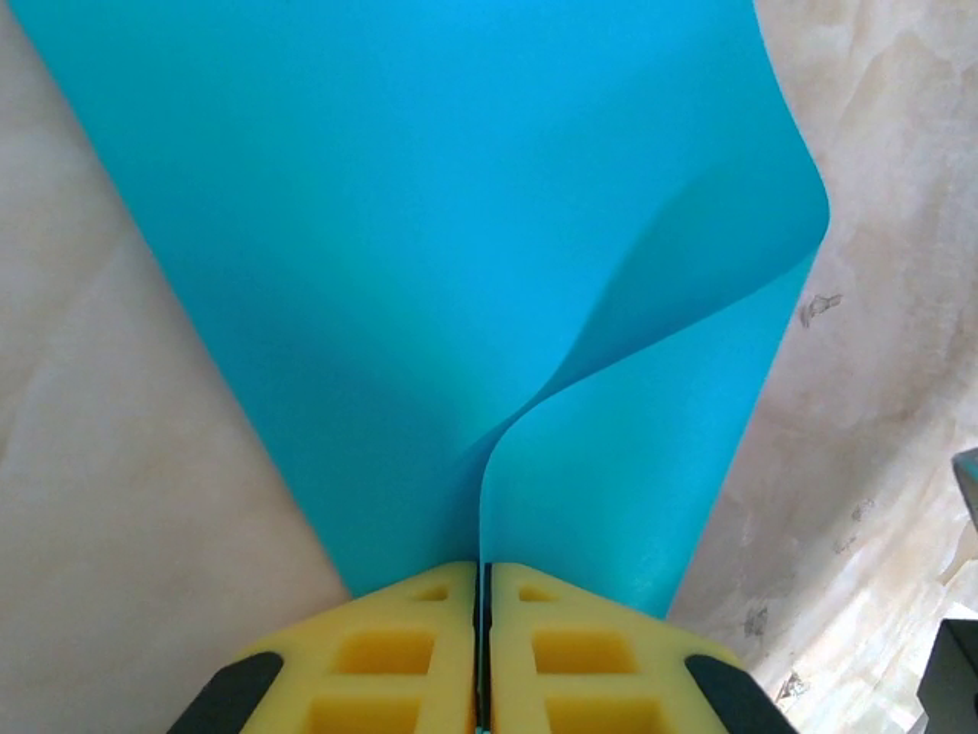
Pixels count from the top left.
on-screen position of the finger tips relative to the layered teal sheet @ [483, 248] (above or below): below
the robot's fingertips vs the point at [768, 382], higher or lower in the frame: lower
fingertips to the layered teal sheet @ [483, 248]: 2.1 in
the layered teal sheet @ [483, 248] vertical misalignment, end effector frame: 2.0 in up
